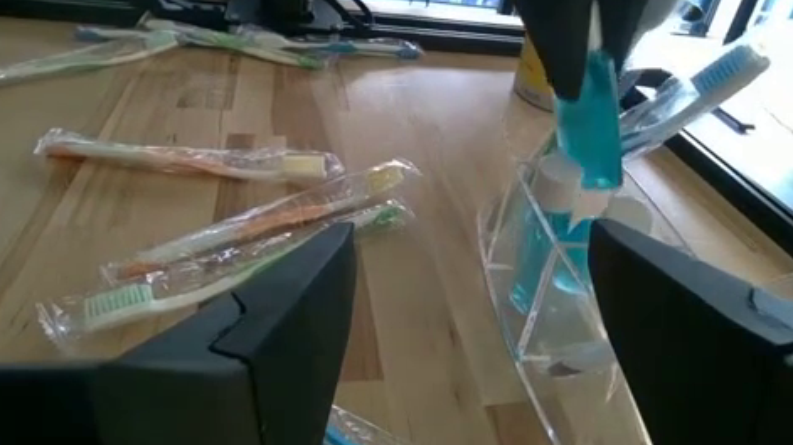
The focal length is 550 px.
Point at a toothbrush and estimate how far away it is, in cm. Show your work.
Location: (282, 216)
Edges: (109, 273), (403, 175)
Size in pixels = √((403 - 109)² + (273 - 175)²) = 310 px
True size ≈ 18.8 cm
Distance from the camera = focal length · true size / size in pixels = 550 · 18.8 / 310 = 33.4 cm
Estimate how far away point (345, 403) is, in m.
0.241
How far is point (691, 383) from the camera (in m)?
0.073
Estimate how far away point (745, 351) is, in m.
0.062
